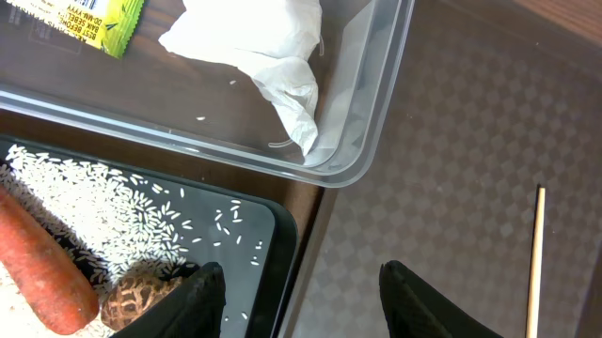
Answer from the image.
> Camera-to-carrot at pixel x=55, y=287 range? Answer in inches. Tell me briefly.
7.0 in.
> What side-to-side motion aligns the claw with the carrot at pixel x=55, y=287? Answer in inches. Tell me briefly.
5.7 in left or so.
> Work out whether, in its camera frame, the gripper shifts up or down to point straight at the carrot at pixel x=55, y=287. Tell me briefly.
Down, in the image.
